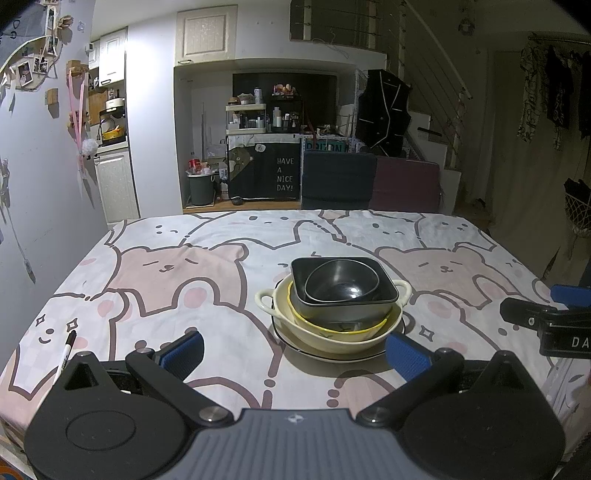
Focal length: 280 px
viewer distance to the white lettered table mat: no white lettered table mat in this image
dark round bowl position in the image: (342,283)
bear-print tablecloth position in the image: (177,273)
